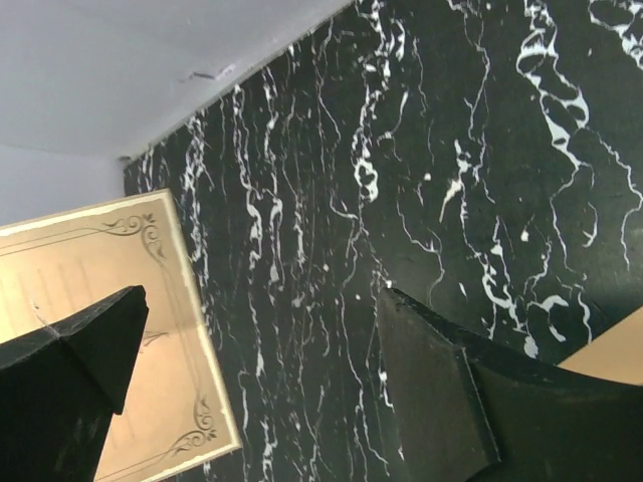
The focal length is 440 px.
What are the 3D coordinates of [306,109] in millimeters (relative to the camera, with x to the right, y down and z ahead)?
(-17, -142, 473)

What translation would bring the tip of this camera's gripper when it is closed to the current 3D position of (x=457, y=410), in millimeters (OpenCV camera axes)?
(48, 13, -62)

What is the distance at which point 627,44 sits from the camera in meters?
0.282

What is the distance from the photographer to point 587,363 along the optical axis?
28.7 centimetres

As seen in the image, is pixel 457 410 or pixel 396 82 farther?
pixel 396 82

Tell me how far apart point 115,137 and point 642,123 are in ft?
2.426

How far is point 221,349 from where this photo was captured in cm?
56.3

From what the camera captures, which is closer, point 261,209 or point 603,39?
point 603,39

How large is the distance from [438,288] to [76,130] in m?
0.653

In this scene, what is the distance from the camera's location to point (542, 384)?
68mm

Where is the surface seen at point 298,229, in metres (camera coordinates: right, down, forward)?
(-0.025, -0.012, 0.473)

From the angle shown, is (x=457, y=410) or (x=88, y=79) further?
(x=88, y=79)

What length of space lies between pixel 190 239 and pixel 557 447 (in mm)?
612

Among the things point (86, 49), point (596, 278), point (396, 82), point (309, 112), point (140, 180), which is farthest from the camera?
point (140, 180)

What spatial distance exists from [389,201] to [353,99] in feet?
0.366

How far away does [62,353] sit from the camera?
87 millimetres

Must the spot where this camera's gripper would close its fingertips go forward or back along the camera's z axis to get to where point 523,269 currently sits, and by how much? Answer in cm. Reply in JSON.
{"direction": "forward", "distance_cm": 16.9}

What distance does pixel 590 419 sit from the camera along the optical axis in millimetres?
52

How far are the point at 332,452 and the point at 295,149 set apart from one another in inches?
12.46

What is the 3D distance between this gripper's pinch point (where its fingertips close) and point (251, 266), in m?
0.386

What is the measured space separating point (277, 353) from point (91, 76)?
0.441 metres

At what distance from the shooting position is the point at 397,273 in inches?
15.21

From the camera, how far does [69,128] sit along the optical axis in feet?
2.275

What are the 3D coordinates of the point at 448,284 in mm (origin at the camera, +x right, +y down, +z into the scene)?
(99, 35, 353)

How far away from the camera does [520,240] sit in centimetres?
31.9

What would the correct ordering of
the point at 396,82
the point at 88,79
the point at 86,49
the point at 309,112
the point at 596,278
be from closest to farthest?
the point at 596,278
the point at 396,82
the point at 309,112
the point at 86,49
the point at 88,79

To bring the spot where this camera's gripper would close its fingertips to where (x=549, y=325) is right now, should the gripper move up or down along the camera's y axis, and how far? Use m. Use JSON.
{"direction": "down", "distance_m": 0.038}
